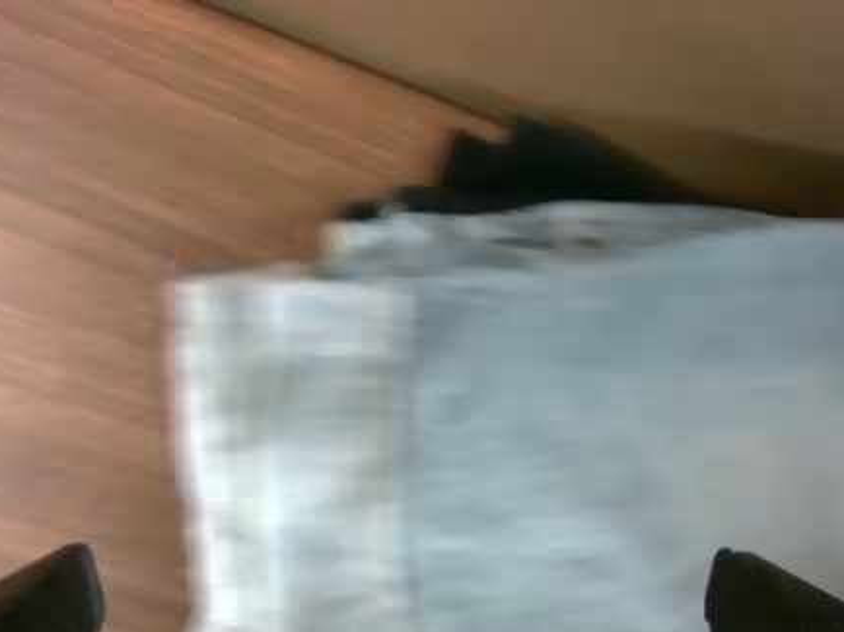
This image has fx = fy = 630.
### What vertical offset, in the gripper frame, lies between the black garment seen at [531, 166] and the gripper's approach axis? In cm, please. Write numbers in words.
three centimetres up

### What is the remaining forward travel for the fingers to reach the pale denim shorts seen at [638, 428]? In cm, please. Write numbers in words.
eleven centimetres

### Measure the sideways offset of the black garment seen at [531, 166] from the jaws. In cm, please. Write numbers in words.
four centimetres right

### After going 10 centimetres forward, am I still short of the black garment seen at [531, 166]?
yes

